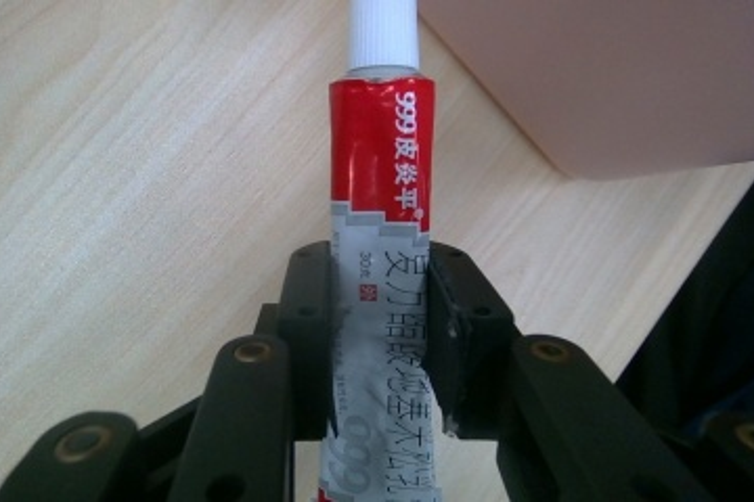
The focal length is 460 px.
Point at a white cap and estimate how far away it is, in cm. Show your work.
Location: (380, 44)
Endpoints: (350, 34), (415, 34)
Span in the image = 415 - 350 = 65 px
Real span ≈ 1.3 cm
Distance from the camera = focal length × real span / span in the image = 460 × 1.3 / 65 = 9.2 cm
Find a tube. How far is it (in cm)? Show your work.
Location: (378, 452)
Endpoints: (331, 251), (428, 251)
Span in the image = 428 - 331 = 97 px
Real span ≈ 2.0 cm
Distance from the camera = focal length × real span / span in the image = 460 × 2.0 / 97 = 9.5 cm
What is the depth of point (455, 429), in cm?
8.1
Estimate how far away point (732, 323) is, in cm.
29.2
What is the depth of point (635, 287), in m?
0.20
